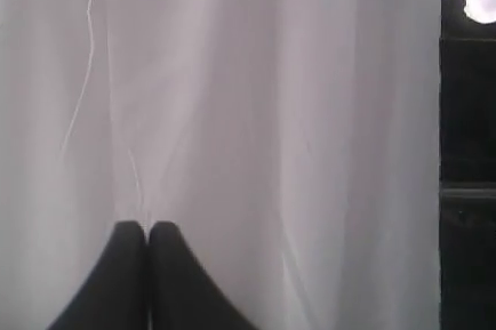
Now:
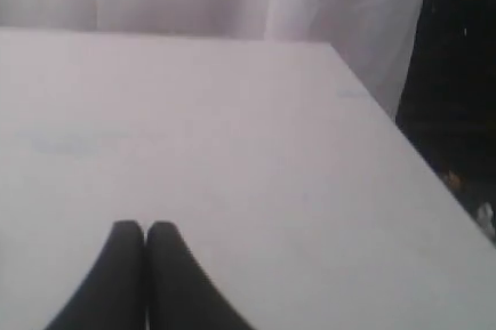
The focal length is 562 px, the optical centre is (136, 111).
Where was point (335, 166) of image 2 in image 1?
out of view
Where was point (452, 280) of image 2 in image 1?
out of view
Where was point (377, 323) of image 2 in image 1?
out of view
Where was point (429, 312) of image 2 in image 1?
out of view
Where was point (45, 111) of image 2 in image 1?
out of view
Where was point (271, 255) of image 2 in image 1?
out of view
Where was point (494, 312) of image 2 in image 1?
out of view
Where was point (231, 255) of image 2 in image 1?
out of view
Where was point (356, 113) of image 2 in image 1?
out of view
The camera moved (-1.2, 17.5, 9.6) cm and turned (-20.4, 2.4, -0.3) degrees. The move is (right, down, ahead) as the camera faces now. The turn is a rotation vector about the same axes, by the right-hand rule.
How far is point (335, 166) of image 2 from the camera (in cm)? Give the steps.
Match in image 1: out of view, so can't triangulate
Depth ~ 49.4 cm
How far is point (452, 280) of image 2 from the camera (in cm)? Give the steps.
Match in image 1: out of view, so can't triangulate
Depth ~ 38.2 cm
